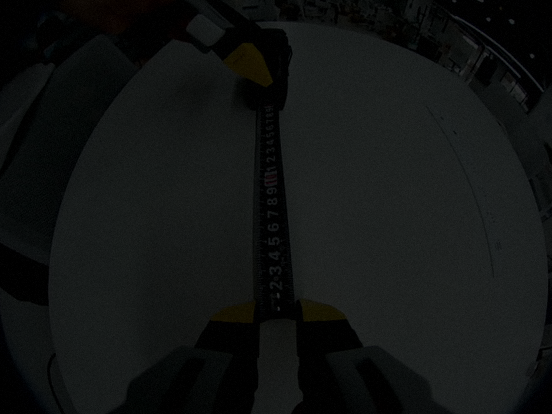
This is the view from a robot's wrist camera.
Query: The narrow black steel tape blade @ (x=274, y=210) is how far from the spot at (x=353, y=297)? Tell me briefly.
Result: Approximately 8.9 centimeters.
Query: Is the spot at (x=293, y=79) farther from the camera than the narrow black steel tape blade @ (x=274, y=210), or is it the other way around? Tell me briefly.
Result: It would be the spot at (x=293, y=79).
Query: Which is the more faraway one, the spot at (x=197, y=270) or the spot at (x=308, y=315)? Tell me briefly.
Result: It would be the spot at (x=197, y=270).
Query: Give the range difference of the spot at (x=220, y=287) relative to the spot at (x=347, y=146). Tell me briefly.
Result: Looks like -5.8 centimeters.
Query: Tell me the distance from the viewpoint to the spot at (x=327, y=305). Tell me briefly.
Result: It's 9.4 centimeters away.
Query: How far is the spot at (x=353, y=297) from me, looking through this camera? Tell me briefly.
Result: Maybe 13.2 centimeters.
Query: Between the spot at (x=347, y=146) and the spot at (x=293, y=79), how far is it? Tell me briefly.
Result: Estimated: 14.1 centimeters.
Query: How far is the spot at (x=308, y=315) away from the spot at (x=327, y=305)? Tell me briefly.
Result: Around 1.4 centimeters, point to point.
